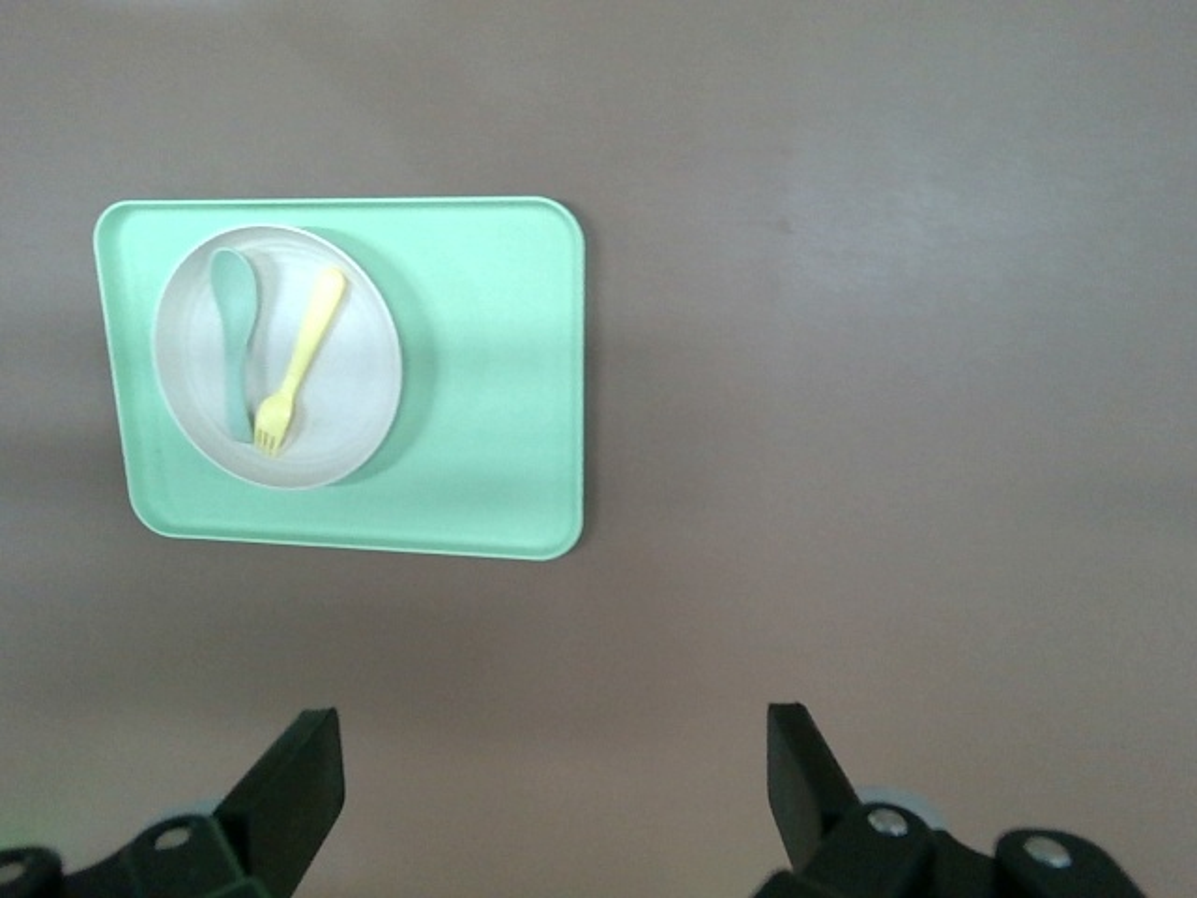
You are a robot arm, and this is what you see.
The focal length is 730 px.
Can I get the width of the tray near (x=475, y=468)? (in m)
About 0.269 m across.
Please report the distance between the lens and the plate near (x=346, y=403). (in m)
0.558 m or so.
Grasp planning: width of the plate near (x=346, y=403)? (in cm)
Around 19.2 cm across.
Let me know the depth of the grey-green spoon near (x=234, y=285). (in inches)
Close to 21.3 in.
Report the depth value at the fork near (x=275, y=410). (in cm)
I'd estimate 55.9 cm.
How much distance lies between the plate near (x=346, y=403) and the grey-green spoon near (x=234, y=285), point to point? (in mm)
It's about 119 mm.
